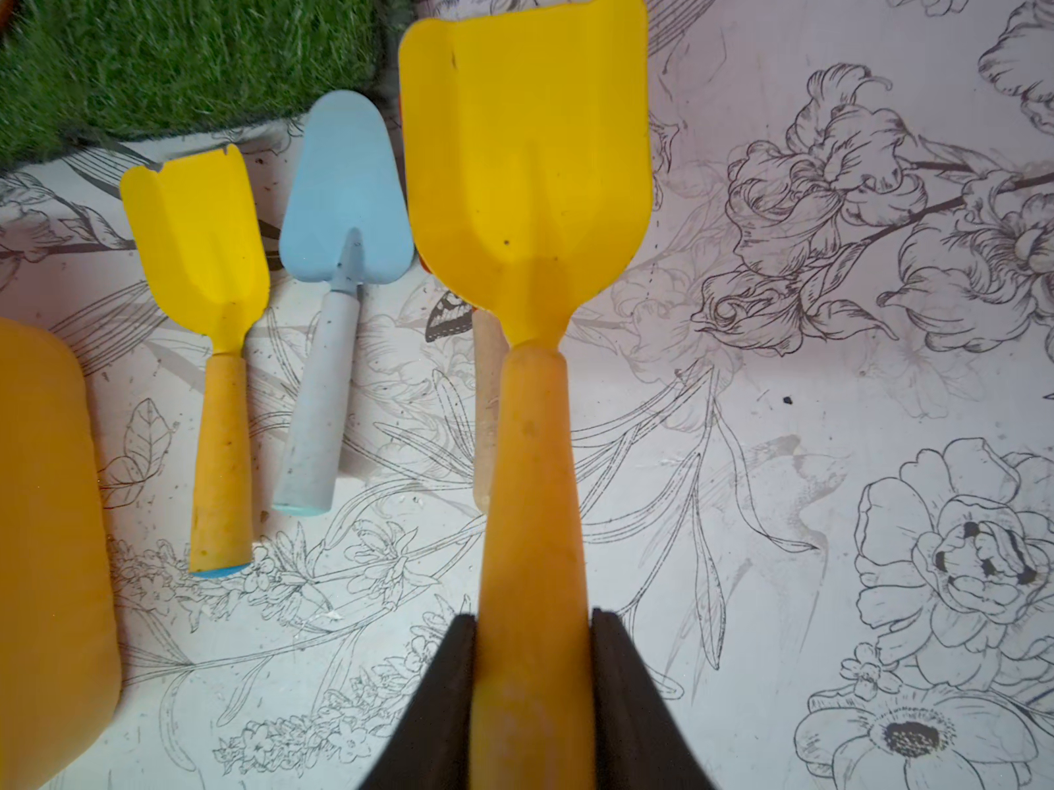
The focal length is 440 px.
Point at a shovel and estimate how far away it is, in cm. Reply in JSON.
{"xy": [187, 204], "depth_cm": 23.7}
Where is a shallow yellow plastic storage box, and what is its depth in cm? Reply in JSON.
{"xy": [16, 407], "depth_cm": 20.9}
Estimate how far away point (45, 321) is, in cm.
26.1
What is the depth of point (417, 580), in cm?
23.0
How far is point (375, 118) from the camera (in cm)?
22.5
